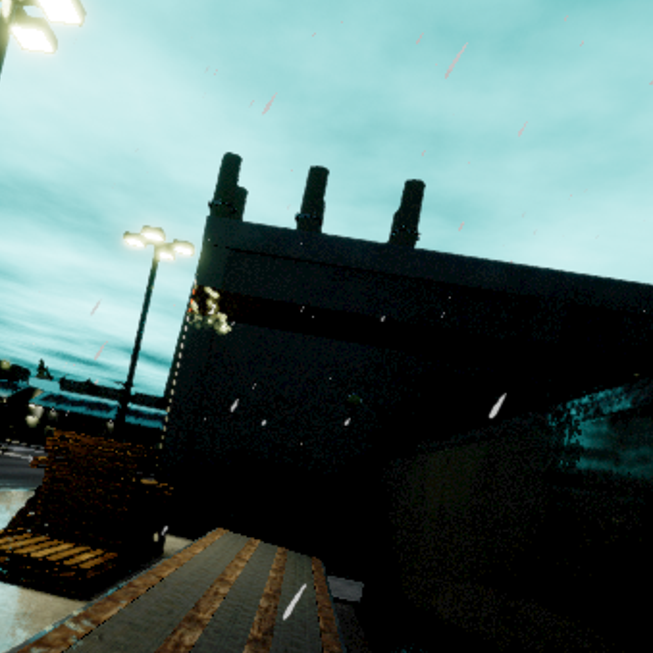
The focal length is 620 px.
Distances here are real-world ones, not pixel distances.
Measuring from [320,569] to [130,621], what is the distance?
636 centimetres

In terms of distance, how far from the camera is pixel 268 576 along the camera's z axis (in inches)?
308

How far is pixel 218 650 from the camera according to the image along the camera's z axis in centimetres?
423

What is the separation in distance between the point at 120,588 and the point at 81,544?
735 cm

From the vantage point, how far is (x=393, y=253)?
71.0ft

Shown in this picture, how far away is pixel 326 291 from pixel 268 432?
515cm

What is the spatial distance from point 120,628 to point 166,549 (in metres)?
13.0

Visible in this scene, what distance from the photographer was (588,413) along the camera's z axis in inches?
190

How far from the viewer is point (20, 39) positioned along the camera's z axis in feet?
38.6

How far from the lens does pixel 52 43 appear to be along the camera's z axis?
11834mm

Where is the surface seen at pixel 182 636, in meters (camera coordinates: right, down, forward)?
(-1.08, 2.31, 4.21)

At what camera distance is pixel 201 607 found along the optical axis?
17.0ft

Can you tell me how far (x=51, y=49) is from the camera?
11.9m

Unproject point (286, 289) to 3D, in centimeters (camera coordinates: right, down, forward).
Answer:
(-154, -113, 2145)

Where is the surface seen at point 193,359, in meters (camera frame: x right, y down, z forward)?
(-4.60, 1.16, 20.51)

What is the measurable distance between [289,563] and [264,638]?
16.6 ft

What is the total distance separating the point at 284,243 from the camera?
21560mm
